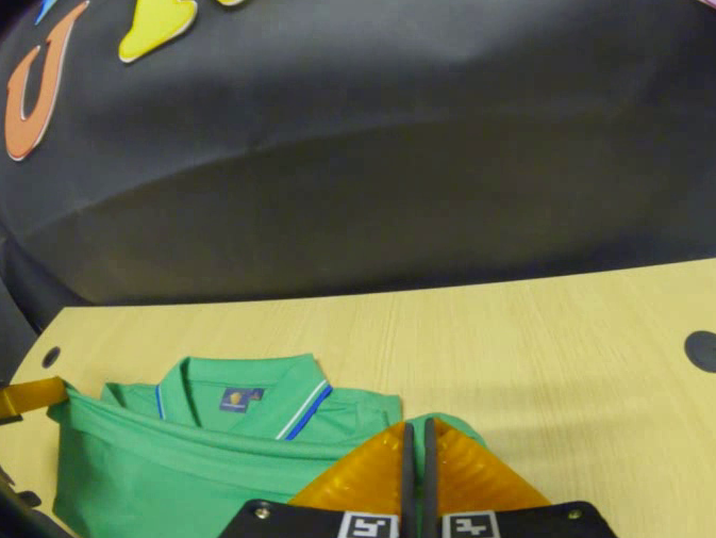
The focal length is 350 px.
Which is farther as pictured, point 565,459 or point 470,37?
point 470,37

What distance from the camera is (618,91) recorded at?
0.187 meters

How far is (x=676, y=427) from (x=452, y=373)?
0.595 ft

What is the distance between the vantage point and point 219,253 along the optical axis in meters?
0.363

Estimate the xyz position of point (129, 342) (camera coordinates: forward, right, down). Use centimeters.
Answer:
(37.1, -31.0, 10.4)

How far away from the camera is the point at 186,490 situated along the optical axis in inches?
6.78

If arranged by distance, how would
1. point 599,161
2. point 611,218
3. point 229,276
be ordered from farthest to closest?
point 229,276 > point 611,218 > point 599,161

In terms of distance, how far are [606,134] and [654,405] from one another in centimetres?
25.4

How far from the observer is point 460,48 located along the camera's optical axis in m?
0.203

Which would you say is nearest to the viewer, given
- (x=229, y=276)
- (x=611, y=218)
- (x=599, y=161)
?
(x=599, y=161)

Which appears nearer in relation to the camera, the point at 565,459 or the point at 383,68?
the point at 565,459

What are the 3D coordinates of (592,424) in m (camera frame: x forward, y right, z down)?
(0.165, 0.150, 0.118)

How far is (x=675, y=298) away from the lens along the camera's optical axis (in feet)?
0.734

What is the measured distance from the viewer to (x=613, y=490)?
0.388 ft

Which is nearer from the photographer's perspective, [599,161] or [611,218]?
[599,161]

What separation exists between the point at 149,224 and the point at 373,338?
0.300m

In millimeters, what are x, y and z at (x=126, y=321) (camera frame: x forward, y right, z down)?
(419, -351, 82)

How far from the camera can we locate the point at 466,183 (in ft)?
0.899

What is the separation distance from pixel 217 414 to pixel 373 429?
0.139 meters

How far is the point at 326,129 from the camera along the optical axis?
0.863 ft

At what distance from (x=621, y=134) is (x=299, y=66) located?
0.930ft

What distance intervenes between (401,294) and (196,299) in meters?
0.272

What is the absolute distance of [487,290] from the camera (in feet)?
1.029
